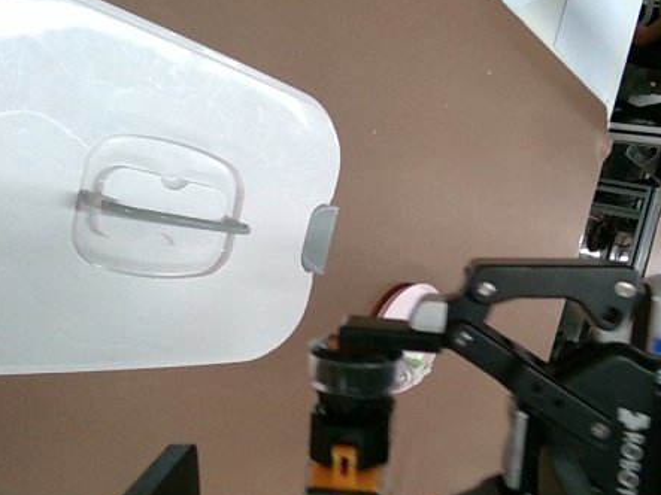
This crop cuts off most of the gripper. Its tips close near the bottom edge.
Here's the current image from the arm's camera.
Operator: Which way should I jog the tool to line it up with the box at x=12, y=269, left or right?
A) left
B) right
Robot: A) left
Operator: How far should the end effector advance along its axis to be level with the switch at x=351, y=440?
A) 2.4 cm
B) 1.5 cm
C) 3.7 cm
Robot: C) 3.7 cm
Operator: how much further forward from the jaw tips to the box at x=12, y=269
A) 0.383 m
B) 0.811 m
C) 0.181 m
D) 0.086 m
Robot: C) 0.181 m
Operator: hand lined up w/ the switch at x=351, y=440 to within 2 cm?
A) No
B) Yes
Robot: B) Yes
